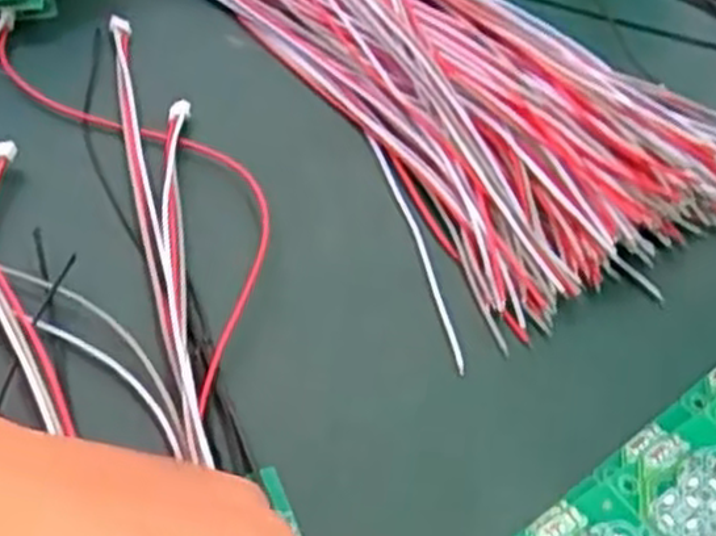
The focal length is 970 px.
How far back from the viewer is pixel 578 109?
1.103 feet

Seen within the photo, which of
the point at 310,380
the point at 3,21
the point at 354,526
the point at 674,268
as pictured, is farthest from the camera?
the point at 3,21

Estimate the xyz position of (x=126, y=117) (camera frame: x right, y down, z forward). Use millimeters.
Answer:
(-78, -51, 330)

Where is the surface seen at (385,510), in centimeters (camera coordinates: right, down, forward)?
(0.7, 6.3, 25.7)

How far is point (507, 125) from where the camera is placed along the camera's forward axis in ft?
1.074

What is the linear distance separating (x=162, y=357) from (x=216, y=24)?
15.9 cm

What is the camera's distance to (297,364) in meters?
0.287

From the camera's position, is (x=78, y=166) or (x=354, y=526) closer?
(x=354, y=526)

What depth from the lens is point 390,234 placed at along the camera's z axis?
1.026 feet

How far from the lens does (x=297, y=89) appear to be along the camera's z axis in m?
0.354

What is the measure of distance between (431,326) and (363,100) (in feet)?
0.317

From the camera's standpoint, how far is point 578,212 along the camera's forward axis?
308mm

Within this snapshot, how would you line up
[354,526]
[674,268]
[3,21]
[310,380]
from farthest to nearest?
[3,21] → [674,268] → [310,380] → [354,526]

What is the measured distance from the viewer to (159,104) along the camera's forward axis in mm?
342

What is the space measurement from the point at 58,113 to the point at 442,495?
186mm

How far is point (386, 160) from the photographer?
1.088 ft

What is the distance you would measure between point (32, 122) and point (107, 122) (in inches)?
1.11

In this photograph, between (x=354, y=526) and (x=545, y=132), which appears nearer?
(x=354, y=526)

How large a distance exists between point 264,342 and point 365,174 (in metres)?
0.071

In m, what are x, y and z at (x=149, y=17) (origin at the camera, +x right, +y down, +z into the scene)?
(-0.081, -0.097, 0.376)

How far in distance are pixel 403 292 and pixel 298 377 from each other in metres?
0.043

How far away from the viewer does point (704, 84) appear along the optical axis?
37.8 centimetres

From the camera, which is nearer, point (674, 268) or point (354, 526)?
point (354, 526)
